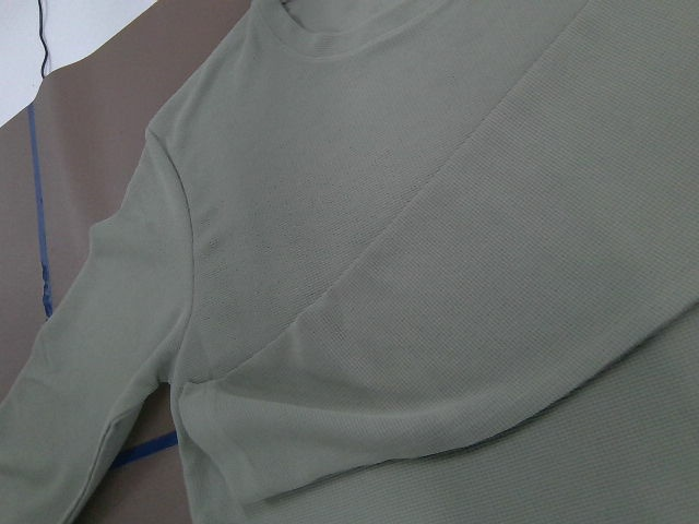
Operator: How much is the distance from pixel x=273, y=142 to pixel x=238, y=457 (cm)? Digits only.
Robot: 23.0
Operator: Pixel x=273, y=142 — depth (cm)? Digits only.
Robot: 39.1
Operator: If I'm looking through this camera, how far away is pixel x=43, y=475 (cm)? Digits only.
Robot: 42.9
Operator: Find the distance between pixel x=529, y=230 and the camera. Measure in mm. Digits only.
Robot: 291
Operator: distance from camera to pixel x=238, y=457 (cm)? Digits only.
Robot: 33.3
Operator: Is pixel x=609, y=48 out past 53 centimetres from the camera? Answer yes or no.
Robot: No.
